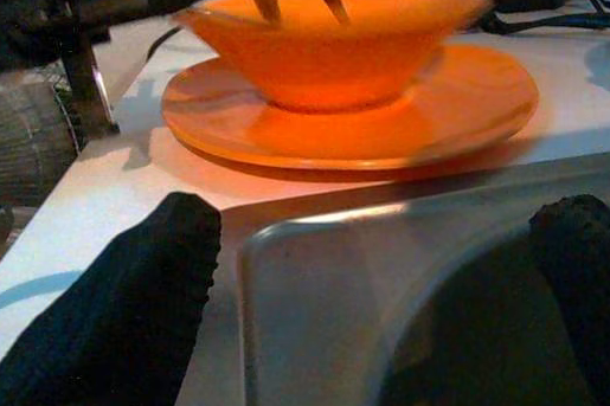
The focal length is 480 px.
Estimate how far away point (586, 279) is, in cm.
8.0
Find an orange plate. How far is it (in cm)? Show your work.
Location: (476, 96)
Edge pixels: (165, 122), (537, 100)
Size in pixels = √((537 - 165)² + (122 - 100)²) = 373 px
Real size ≈ 19.5 cm
Depth = focal length × real size / size in pixels = 480 × 19.5 / 373 = 25.1 cm
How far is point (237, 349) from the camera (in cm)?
12.6
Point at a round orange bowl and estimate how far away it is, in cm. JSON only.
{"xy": [310, 62], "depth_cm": 22.6}
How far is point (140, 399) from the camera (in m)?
0.065
